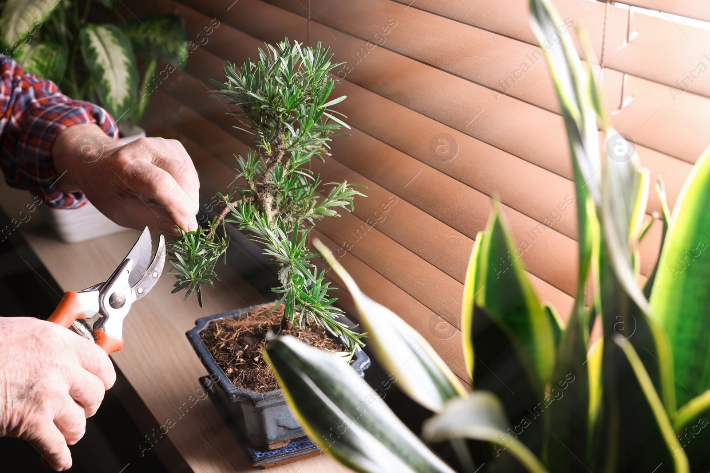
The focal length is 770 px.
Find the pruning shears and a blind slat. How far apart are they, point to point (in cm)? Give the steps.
Pruning shears: pixel (112, 296), depth ≈ 70.6 cm
Blind slat: pixel (424, 198), depth ≈ 75.0 cm
Difference in the image plane ≈ 30.5 cm
Depth difference = 75.0 - 70.6 = 4.4 cm
Straight-line distance = √(difference in the image plane² + depth difference²) = √(30.5² + 4.4²) = 30.8 cm
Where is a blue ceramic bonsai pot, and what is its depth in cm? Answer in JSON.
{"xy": [250, 404], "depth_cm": 69.7}
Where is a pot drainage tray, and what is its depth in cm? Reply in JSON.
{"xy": [262, 454], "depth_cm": 73.2}
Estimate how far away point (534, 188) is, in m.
0.66
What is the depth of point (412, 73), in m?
0.74
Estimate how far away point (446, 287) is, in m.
0.74
